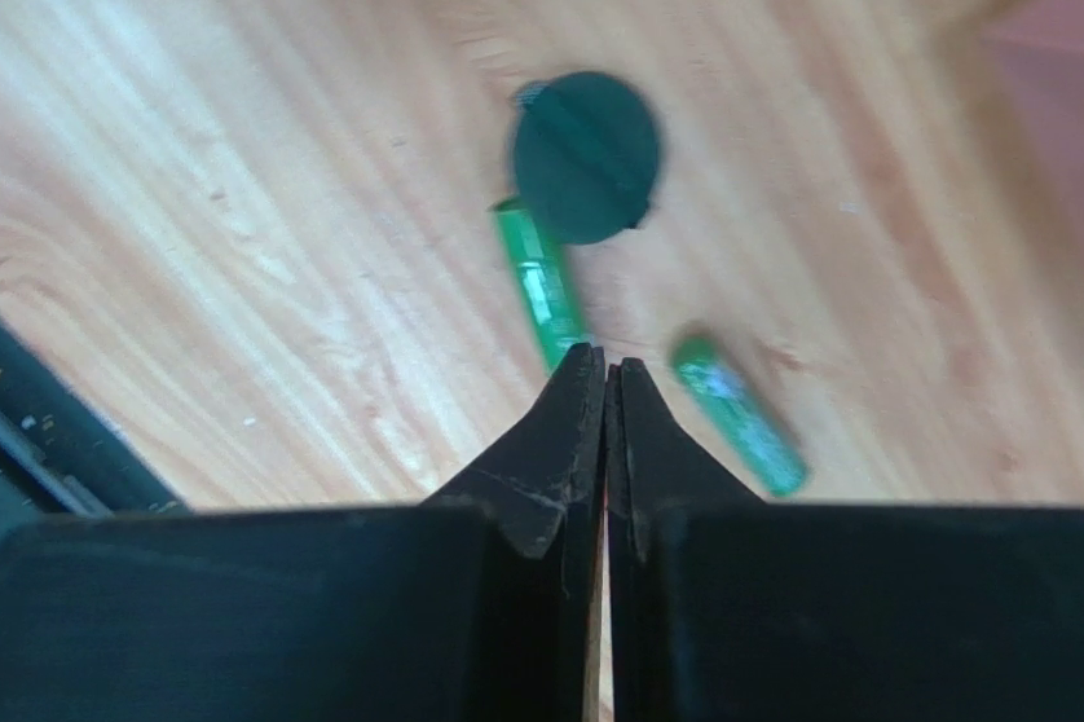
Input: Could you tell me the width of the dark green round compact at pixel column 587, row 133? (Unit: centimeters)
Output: 4.8 cm
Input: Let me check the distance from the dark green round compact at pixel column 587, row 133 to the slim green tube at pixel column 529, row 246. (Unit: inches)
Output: 1.6 in
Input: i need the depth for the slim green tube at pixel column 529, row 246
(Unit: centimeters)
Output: 26.8 cm
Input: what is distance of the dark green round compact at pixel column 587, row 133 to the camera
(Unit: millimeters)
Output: 264 mm
